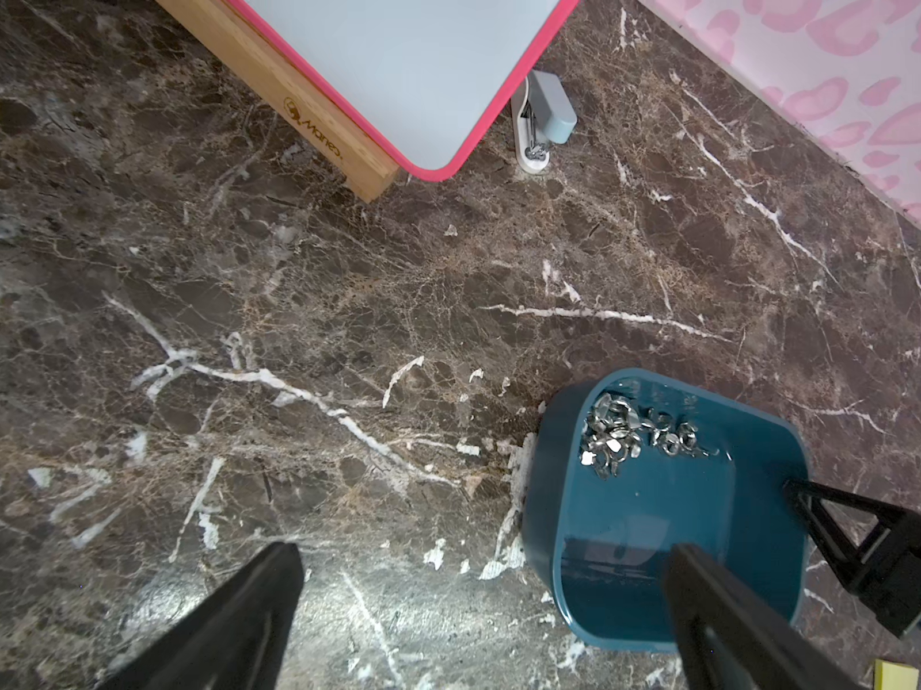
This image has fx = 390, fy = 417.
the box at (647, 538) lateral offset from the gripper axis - 142 millimeters to the right
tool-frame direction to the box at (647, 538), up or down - down
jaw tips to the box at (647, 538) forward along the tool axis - 162 millimeters
